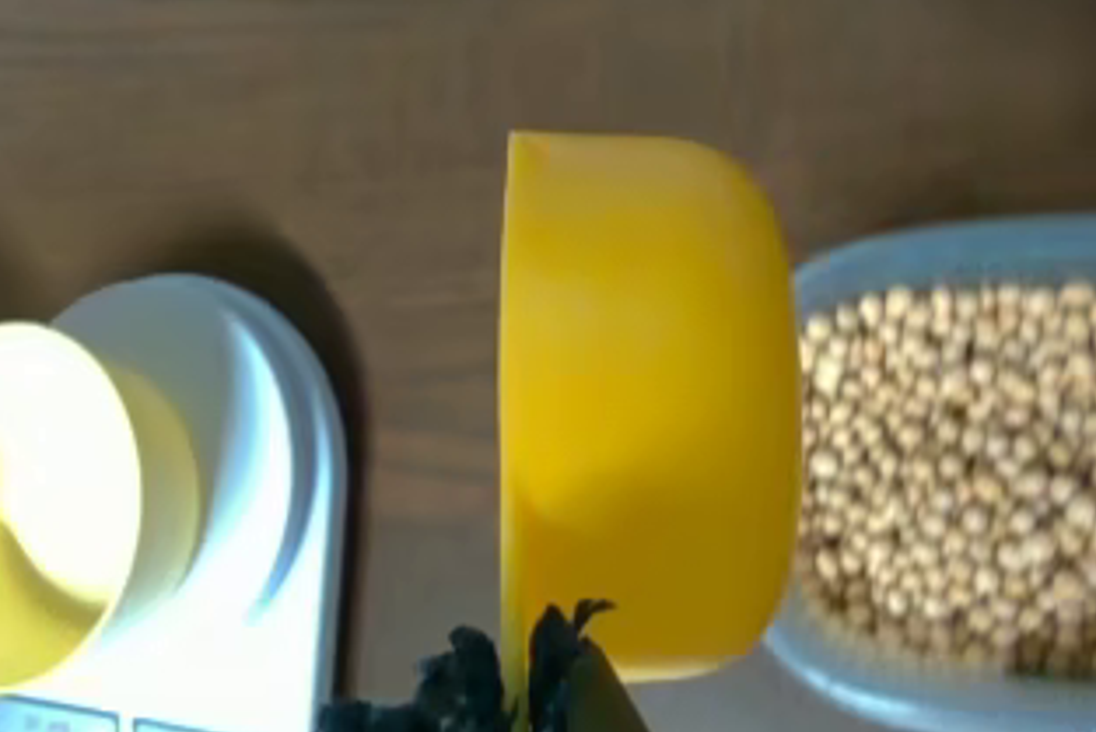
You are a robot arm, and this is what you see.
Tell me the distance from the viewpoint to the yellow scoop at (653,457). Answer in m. about 0.107 m
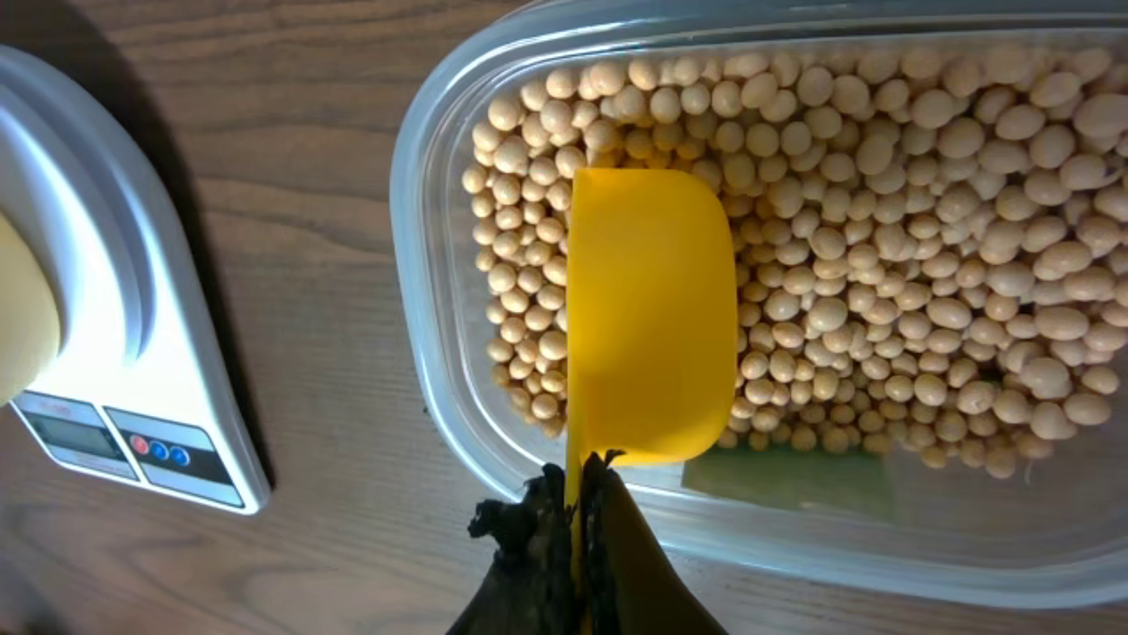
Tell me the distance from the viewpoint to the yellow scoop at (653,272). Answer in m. about 0.106 m
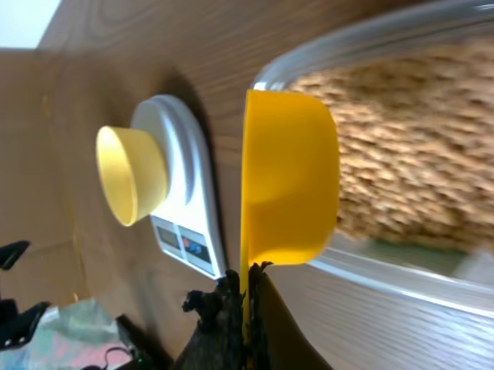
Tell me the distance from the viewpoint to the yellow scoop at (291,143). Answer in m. about 0.106 m
